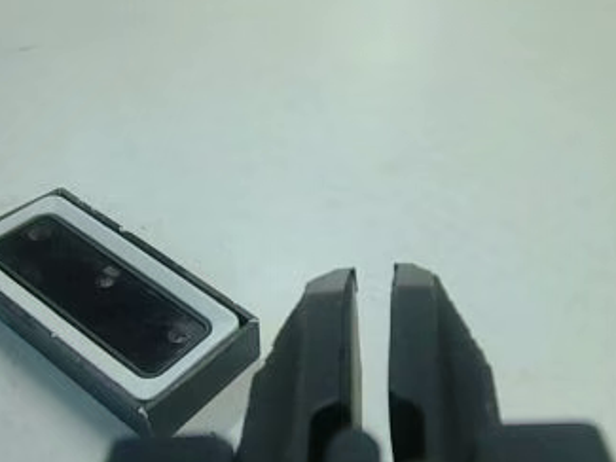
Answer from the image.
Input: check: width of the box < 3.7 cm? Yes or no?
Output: No
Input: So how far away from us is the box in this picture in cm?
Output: About 19.2 cm
